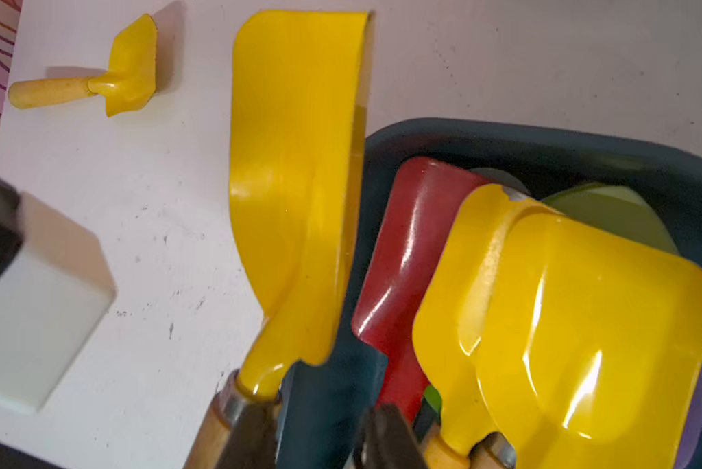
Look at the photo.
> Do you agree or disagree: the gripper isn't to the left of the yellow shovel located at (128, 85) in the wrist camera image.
agree
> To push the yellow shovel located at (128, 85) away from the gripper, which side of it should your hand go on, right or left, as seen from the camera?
right
